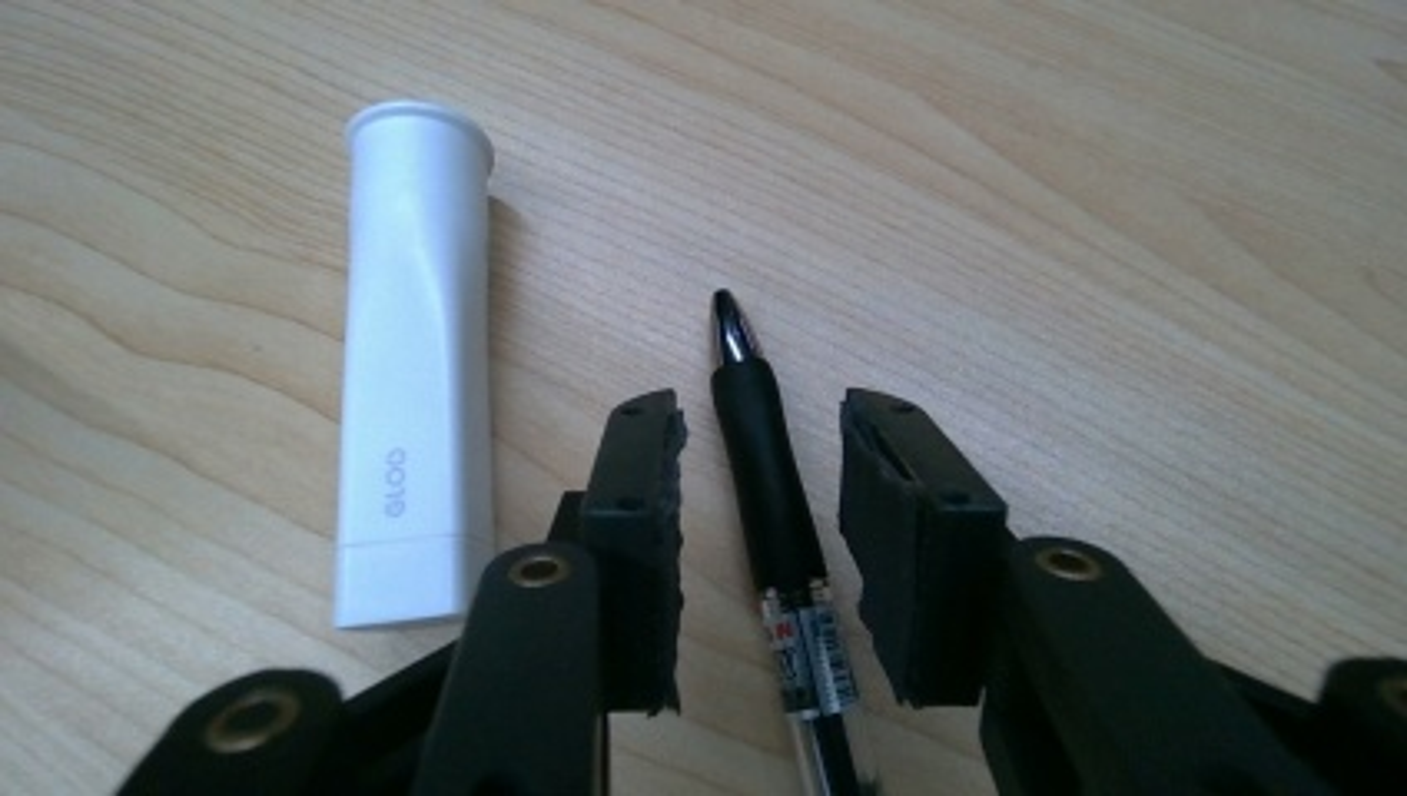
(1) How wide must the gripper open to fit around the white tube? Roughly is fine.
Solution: 2 centimeters
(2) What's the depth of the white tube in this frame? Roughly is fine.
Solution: 11 centimeters
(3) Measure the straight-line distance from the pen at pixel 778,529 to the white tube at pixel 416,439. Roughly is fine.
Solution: 6 centimeters
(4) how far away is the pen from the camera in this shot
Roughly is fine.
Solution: 12 centimeters
